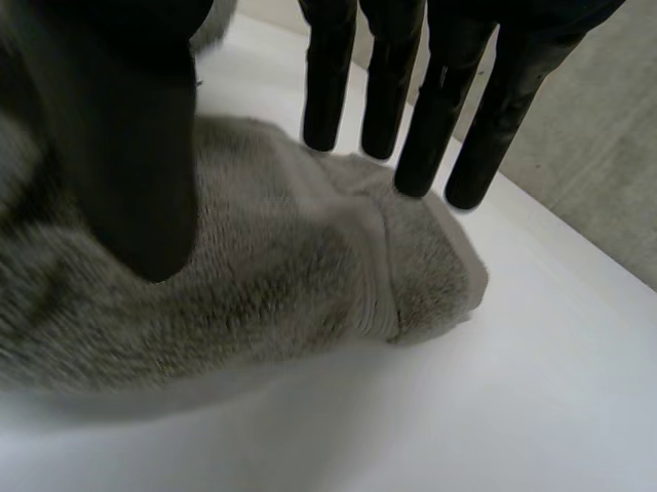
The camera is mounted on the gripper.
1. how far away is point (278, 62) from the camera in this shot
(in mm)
The depth is 548 millimetres.
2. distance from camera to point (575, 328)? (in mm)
About 319 millimetres from the camera.
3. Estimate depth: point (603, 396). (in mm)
Close to 260 millimetres.
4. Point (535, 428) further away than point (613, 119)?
No.
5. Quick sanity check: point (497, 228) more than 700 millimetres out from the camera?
No.
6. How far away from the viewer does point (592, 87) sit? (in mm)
510 millimetres.
